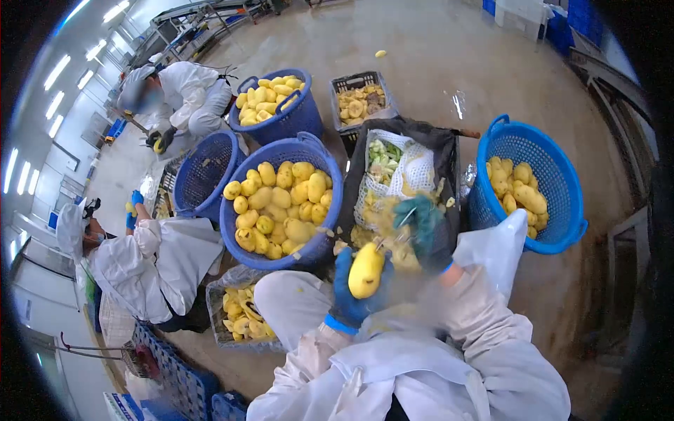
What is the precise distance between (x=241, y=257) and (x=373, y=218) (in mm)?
460

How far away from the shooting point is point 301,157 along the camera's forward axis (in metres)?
0.78

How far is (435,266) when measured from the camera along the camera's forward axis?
0.33m

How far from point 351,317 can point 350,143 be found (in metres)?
0.77

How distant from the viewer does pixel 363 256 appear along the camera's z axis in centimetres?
37.8

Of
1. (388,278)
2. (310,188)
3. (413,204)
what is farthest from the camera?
(310,188)

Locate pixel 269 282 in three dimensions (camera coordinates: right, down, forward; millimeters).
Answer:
(-157, 156, 469)

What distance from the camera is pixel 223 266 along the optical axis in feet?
3.56

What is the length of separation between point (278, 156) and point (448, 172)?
594 millimetres

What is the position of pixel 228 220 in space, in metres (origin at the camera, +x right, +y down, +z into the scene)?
(-0.386, 0.019, 0.704)

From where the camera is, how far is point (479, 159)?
52.5 cm

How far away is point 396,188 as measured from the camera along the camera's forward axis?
0.68 m

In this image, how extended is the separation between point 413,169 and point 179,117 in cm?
111.1

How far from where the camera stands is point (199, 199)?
1.04 meters

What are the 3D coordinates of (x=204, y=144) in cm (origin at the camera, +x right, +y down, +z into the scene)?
(-70.2, -37.9, 94.8)

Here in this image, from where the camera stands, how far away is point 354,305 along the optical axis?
1.178 ft

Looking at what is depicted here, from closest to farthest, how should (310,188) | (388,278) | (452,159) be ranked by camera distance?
(388,278)
(452,159)
(310,188)

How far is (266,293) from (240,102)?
96.2cm

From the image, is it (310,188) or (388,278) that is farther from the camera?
(310,188)

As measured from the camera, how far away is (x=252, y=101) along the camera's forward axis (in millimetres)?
887

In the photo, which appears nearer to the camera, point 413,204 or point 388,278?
point 413,204

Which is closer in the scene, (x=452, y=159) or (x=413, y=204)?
(x=413, y=204)

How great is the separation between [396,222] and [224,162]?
111.8cm
